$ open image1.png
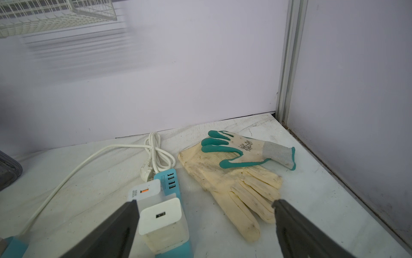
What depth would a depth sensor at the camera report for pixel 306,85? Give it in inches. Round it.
About 16 inches.

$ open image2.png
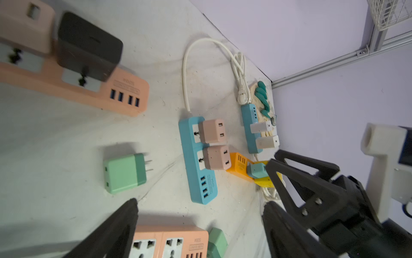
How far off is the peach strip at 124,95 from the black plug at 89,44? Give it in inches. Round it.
About 3 inches.

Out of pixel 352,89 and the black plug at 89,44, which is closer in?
The black plug at 89,44.

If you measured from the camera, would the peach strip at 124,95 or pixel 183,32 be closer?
The peach strip at 124,95.

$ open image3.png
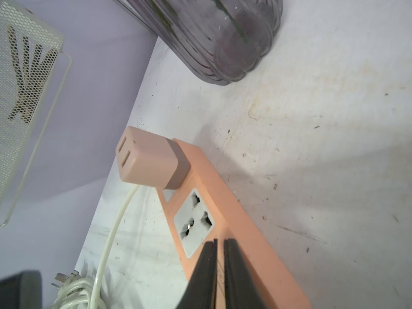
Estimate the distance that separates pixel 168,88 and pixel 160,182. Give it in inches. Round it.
About 7 inches.

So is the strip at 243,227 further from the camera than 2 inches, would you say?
Yes.

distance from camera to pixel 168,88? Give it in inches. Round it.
About 11 inches.

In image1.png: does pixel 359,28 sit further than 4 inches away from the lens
Yes.

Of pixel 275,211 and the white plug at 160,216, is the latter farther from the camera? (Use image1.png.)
Yes.

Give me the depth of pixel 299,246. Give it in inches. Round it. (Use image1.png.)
About 3 inches.

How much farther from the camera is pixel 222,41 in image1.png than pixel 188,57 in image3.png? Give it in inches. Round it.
10 inches.

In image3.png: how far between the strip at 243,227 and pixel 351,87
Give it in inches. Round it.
About 4 inches.

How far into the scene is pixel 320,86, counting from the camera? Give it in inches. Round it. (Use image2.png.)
About 27 inches.

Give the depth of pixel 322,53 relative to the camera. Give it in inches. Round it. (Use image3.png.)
About 5 inches.

